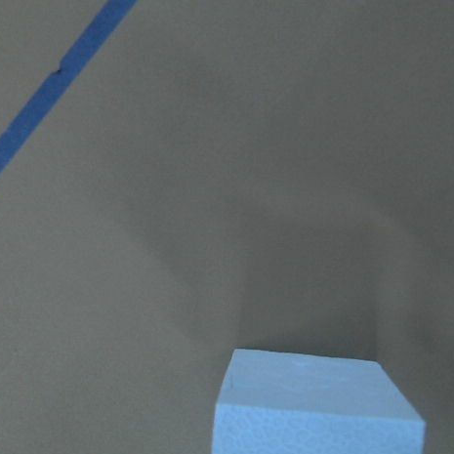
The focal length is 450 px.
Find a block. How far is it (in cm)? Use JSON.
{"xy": [313, 416], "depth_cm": 12.7}
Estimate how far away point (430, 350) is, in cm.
19.3
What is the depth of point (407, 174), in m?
0.194
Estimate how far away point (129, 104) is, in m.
0.197
